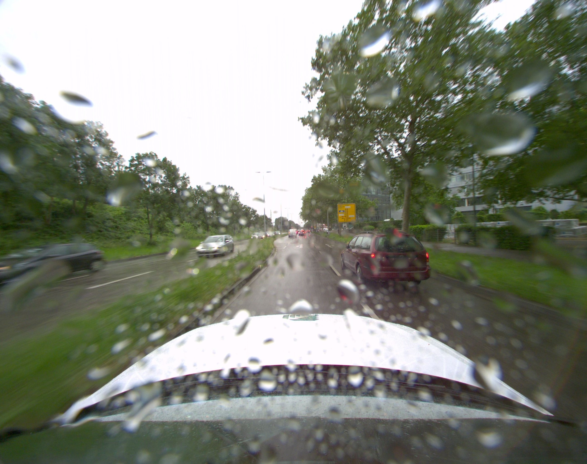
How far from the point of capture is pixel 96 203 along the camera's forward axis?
25981 mm

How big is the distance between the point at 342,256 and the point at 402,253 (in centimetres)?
426

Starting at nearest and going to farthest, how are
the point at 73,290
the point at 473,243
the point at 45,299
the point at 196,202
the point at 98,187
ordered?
the point at 45,299
the point at 73,290
the point at 473,243
the point at 98,187
the point at 196,202

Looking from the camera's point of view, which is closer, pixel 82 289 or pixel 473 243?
pixel 82 289

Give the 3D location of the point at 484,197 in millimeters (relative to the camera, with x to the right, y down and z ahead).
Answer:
(12068, -2129, 14224)

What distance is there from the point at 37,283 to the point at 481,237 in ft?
84.6

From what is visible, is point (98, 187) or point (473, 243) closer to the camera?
point (473, 243)

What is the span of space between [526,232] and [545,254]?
2559mm

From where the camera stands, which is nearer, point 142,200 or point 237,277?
point 237,277

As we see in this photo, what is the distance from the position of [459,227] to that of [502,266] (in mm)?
14292

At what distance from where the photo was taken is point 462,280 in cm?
595

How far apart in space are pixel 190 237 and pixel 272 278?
36.2 metres

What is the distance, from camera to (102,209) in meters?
30.9

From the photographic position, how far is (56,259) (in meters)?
9.19

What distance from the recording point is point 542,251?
1283cm

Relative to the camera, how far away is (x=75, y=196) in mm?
22574

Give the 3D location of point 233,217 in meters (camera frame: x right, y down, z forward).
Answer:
(-15.39, -3.10, 52.62)

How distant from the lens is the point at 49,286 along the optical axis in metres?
7.54

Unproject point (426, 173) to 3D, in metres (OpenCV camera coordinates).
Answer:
(8.79, -3.81, 14.94)

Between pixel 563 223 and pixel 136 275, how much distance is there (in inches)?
1567

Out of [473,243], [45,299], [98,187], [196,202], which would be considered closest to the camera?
[45,299]

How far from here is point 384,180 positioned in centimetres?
1771

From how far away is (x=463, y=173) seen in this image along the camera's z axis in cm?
1396
